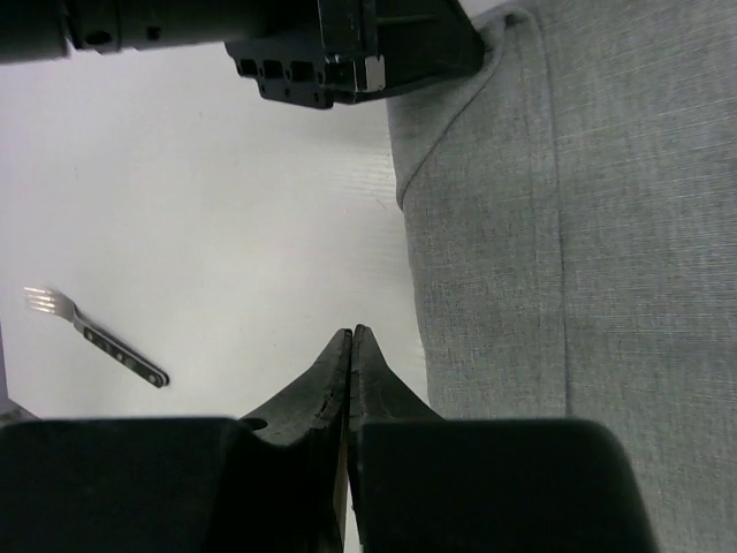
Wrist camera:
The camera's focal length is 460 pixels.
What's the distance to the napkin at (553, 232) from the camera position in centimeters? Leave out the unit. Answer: 20.0
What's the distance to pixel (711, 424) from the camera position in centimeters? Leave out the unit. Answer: 17.9
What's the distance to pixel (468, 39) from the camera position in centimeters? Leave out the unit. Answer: 19.1
